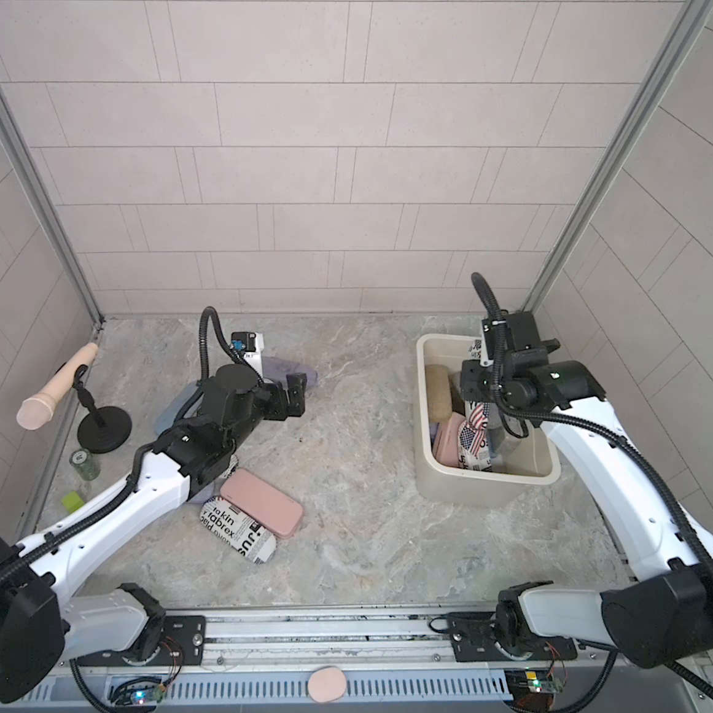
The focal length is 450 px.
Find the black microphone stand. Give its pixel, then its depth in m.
(100, 432), 0.965 m
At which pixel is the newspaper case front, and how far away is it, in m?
(255, 543), 0.813 m
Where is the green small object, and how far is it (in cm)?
(87, 466), 87.5 cm
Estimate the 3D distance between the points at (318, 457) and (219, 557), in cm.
27.6
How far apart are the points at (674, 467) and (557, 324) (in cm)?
44.9
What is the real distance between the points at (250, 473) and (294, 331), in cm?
42.2
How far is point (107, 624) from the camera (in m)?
0.551
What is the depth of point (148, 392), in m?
1.060
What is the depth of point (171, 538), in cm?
84.8
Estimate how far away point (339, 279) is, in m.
1.182
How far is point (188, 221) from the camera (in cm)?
104.5
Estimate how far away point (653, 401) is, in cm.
84.6
